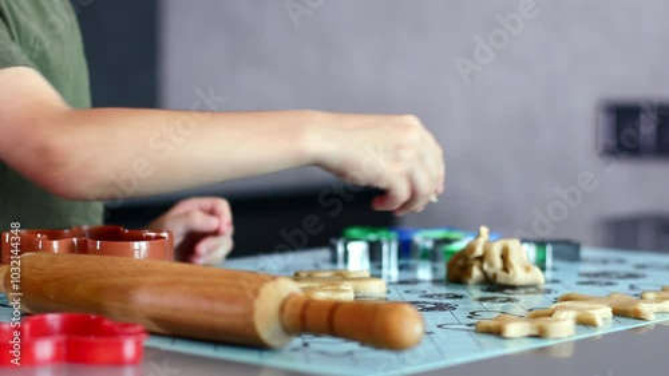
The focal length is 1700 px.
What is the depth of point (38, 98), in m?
1.20
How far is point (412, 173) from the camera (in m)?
1.21
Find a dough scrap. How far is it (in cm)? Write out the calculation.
Pixel: (493, 262)
Endpoints: (450, 260), (541, 270)
Apparent size = sqrt((541 - 450)^2 + (270 - 260)^2) = 92 px
Physical size ≈ 7.3 cm
Distance from the camera = focal length * physical size / apparent size = 1700 * 7.3 / 92 = 134.9 cm
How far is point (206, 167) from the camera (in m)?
1.17
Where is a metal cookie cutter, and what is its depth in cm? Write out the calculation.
Pixel: (367, 250)
Endpoints: (331, 242), (396, 257)
Apparent size = sqrt((396 - 331)^2 + (257 - 242)^2) = 67 px
Physical size ≈ 6.0 cm
Distance from the camera = focal length * physical size / apparent size = 1700 * 6.0 / 67 = 152.2 cm
